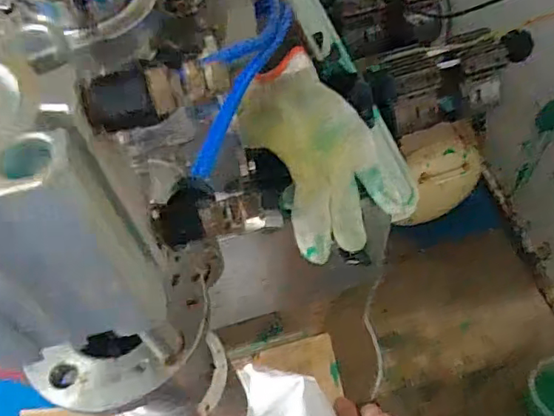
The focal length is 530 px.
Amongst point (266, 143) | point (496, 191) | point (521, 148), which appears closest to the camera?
point (266, 143)

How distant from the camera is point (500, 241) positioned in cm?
134.5

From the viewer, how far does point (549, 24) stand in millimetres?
1028

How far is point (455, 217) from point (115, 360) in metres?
1.353

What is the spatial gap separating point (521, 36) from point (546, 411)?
30.72 inches

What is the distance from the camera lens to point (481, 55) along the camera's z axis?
101.7 centimetres

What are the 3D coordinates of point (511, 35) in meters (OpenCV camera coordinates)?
(0.453, -0.332, 1.003)

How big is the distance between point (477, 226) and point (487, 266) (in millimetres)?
108

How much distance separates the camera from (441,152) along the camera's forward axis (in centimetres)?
115.3

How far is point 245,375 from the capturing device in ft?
1.631

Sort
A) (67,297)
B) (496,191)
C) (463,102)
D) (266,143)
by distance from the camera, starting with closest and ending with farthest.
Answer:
(67,297), (266,143), (463,102), (496,191)

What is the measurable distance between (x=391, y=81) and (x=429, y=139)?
0.199 m

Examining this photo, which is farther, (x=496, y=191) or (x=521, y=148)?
(x=496, y=191)

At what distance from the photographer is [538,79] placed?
1118mm

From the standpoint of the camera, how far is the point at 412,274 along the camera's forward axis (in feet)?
4.732

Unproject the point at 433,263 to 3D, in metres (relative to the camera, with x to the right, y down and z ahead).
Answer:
(0.427, 0.152, 1.420)

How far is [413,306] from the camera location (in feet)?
4.703

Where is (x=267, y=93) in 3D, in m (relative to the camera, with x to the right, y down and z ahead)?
(-0.007, -0.090, 0.421)

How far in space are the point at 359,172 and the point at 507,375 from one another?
94.4 centimetres

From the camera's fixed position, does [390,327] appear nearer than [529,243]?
No

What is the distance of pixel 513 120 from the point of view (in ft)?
4.114

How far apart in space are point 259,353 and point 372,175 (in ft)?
2.317
